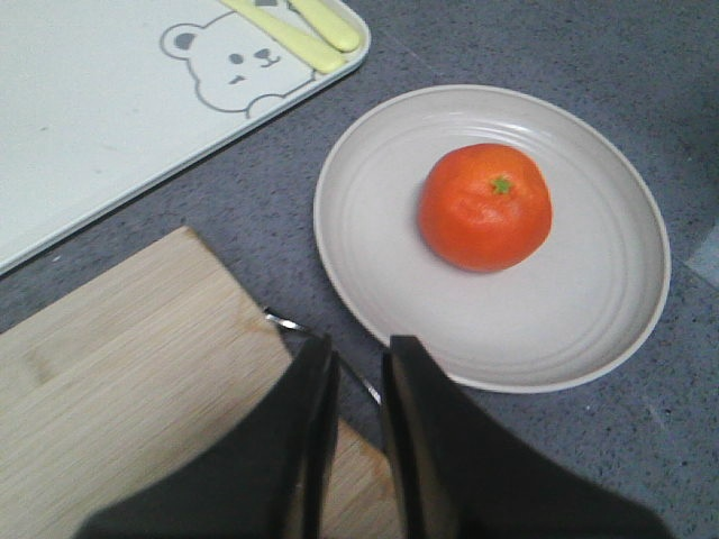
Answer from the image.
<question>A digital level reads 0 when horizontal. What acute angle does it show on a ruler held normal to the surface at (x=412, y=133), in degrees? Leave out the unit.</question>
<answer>51</answer>
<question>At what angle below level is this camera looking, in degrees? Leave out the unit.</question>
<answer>64</answer>
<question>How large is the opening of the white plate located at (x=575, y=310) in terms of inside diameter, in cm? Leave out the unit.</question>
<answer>19</answer>
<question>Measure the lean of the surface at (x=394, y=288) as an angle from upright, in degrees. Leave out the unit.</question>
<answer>87</answer>
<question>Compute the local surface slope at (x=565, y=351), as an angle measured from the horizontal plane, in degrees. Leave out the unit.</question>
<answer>25</answer>
